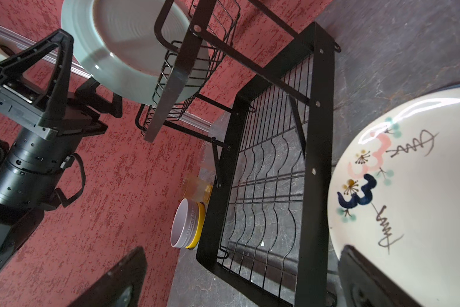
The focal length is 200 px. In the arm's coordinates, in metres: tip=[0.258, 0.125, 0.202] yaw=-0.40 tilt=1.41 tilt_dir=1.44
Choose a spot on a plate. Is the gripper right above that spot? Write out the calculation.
Plate: pixel (426, 206)
Going straight down, the gripper lands at: (419, 297)
Error right in the picture ≈ 0.040 m
Error up in the picture ≈ 0.057 m
Picture right, in the arm's axes = (cos(yaw), sin(yaw)) = (cos(-0.40), sin(-0.40)) = (0.921, -0.389)
Picture up, in the arm's axes = (-sin(yaw), cos(yaw)) = (0.389, 0.921)
Move = error right · picture right + error up · picture up = 0.040 · (0.921, -0.389) + 0.057 · (0.389, 0.921) = (0.059, 0.037) m
Goal = tip + move = (0.258, 0.125) + (0.059, 0.037) = (0.317, 0.162) m
Distance to move = √(0.059² + 0.037²) = 0.070 m
Lined up (within 0.02 m)? 0.070 ≥ 0.02, so no
